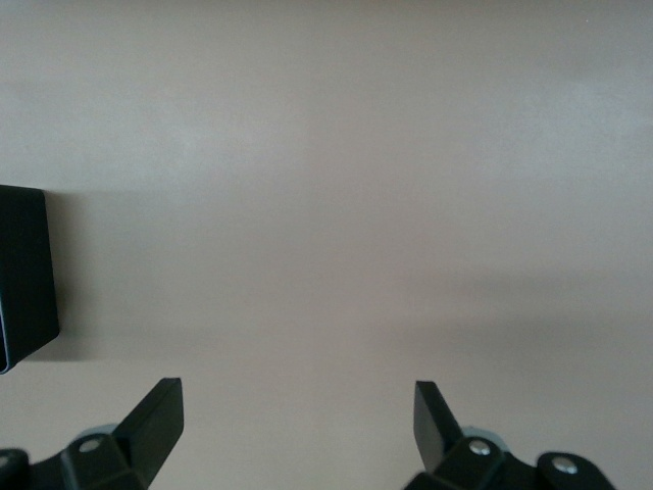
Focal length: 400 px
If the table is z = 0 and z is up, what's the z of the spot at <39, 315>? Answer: 41 mm
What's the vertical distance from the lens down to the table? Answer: 547 mm
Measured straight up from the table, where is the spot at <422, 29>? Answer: 0 mm
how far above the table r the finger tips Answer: 393 mm
